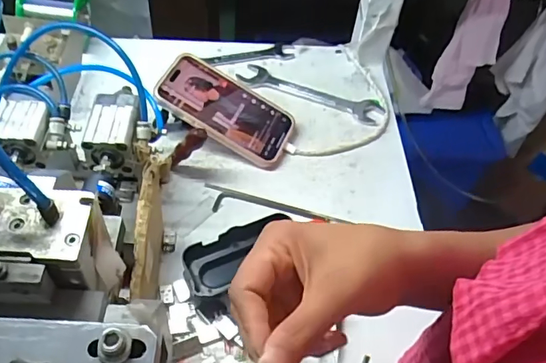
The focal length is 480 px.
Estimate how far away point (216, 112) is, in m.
0.523
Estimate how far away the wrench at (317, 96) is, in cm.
59.1
